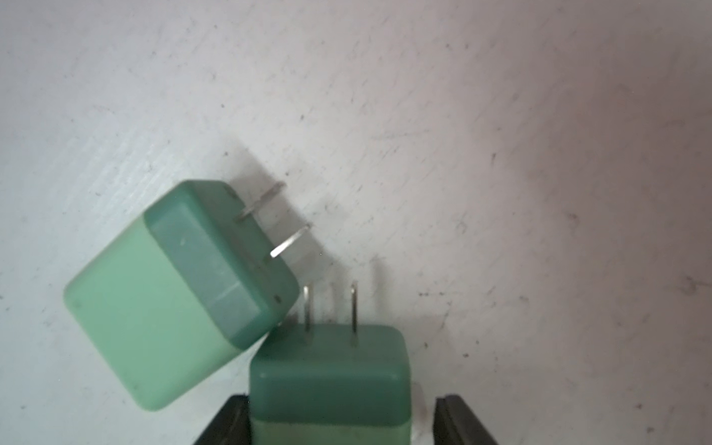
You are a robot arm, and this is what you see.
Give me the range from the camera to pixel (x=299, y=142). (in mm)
101mm
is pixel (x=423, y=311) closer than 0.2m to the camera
yes
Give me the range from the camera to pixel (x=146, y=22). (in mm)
100mm
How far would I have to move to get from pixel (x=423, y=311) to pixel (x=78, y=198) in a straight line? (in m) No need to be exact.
0.11m
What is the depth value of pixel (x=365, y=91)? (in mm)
99mm
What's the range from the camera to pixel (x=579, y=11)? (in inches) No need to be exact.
4in
